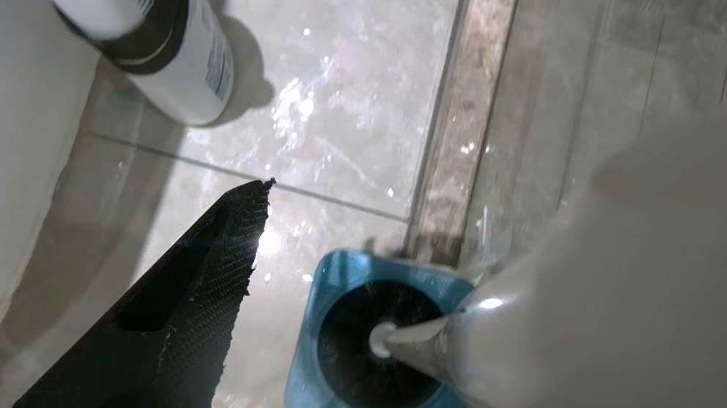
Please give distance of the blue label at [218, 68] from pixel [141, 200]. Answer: I get 135 mm.
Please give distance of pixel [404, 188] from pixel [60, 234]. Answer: I get 298 mm.
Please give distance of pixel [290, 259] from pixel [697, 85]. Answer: I get 447 mm.
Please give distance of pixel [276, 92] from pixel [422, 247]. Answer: I get 195 mm.
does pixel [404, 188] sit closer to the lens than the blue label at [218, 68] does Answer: No.
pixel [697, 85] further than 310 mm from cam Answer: Yes.
